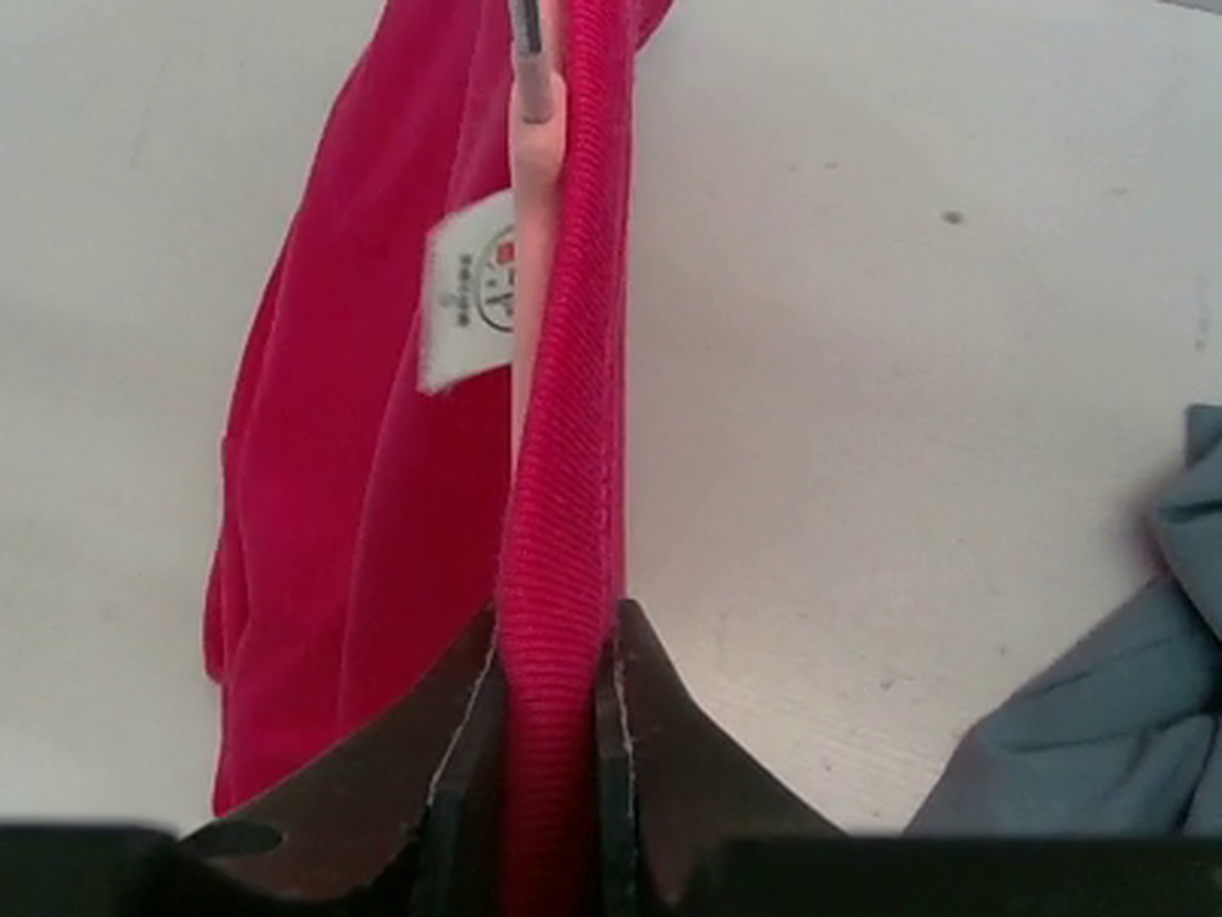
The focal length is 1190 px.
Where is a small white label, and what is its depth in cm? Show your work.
Location: (470, 249)
Edge pixels: (467, 210), (467, 376)
Size in pixels = 376 − 210 = 166 px
Physical size ≈ 2.3 cm
Depth = focal length × physical size ÷ size in pixels = 1190 × 2.3 ÷ 166 = 16.5 cm
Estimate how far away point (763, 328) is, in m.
0.486
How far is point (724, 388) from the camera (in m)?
0.479
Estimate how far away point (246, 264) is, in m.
0.491
